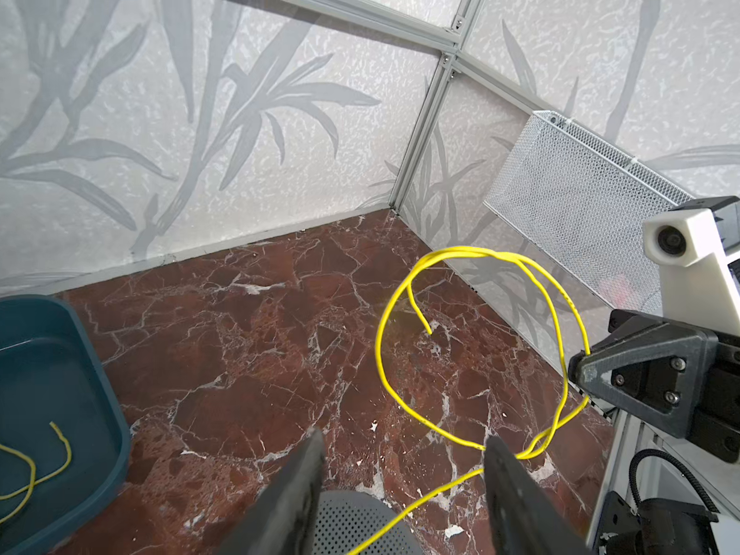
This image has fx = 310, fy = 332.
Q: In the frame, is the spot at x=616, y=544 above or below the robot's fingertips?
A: Below.
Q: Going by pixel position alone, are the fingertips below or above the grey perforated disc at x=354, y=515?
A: Above.
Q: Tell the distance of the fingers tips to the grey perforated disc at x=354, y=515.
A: 11.5in.
